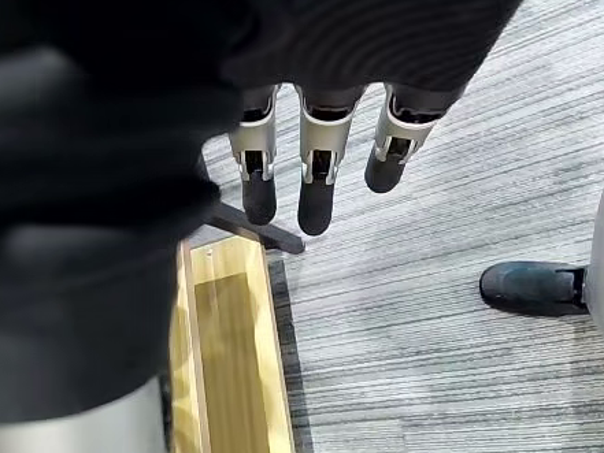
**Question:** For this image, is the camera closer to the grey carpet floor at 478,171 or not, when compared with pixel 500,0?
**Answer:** no

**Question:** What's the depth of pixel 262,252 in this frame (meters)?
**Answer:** It's about 0.590 m away.

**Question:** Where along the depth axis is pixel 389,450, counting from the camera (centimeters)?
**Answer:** 55.5 cm.

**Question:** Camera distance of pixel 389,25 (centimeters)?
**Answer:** It's 6.6 cm away.

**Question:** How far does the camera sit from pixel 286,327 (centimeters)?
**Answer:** Approximately 65.5 cm.

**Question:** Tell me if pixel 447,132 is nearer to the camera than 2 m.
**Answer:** yes

